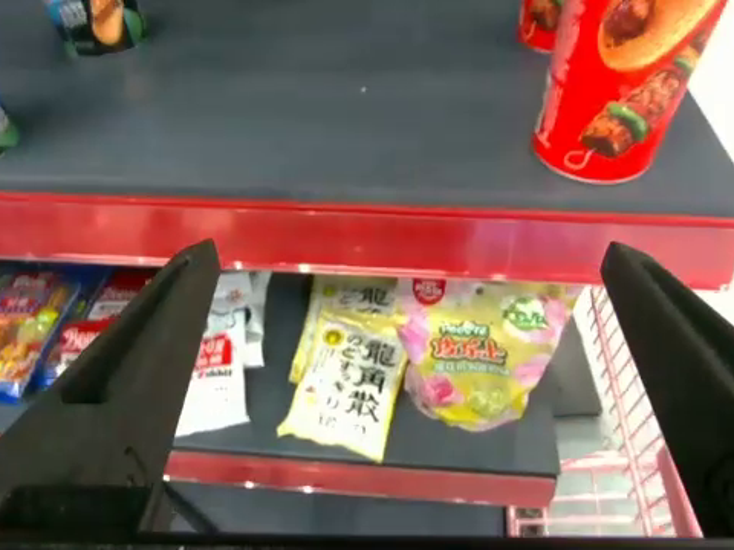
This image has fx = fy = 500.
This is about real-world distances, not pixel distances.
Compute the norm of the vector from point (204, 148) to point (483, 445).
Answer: 18.4 in.
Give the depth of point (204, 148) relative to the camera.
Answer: 12.0 in.
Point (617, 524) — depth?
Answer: 37.1 in.
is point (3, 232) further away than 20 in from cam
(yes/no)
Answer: No.
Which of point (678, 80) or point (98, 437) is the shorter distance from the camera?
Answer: Point (98, 437).
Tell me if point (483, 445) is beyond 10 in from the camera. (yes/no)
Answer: Yes.
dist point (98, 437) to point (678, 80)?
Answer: 10.3 in.
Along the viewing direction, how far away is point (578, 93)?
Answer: 9.5 in.
